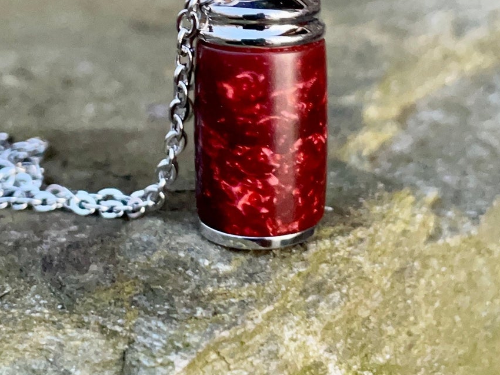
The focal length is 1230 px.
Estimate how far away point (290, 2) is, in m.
0.123
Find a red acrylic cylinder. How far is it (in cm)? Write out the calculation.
Pixel: (260, 137)
Opposite edges: (259, 236), (262, 49)
Size in the image = sqrt((262 - 259)**2 + (236 - 49)**2) = 187 px
True size ~ 1.9 cm
Depth = focal length * true size / size in the image = 1230 * 1.9 / 187 = 12.5 cm
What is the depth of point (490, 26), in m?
0.180
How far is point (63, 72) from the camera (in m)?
0.170
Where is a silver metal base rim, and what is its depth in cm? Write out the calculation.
Pixel: (255, 241)
Opposite edges: (202, 236), (309, 239)
Size in the image = sqrt((309 - 202)**2 + (239 - 236)**2) = 107 px
True size ~ 1.1 cm
Depth = focal length * true size / size in the image = 1230 * 1.1 / 107 = 12.6 cm
